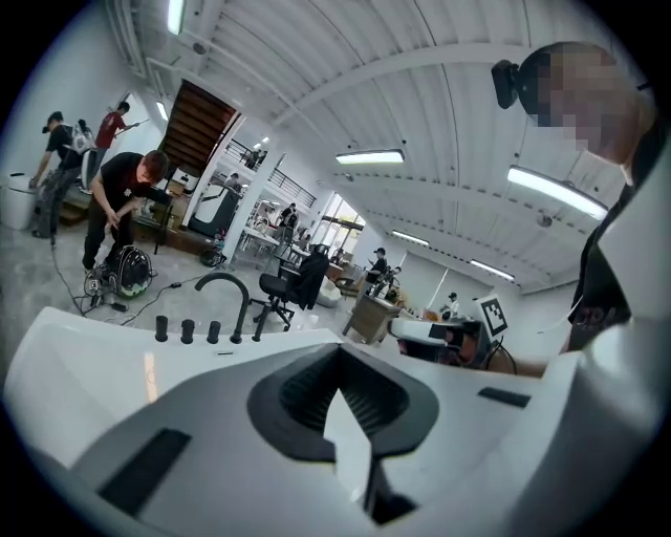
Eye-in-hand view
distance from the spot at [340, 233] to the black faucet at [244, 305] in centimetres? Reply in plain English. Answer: Straight line: 429 centimetres.
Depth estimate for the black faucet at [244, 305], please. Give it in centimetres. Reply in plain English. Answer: 54 centimetres or so.
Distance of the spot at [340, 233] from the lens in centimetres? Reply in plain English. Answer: Estimated at 463 centimetres.
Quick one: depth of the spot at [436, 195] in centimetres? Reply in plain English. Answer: Maybe 207 centimetres.
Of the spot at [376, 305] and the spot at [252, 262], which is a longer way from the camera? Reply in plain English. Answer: The spot at [252, 262] lies farther out.
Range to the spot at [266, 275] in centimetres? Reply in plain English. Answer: Close to 185 centimetres.
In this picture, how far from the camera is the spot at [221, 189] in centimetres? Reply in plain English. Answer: Roughly 233 centimetres.
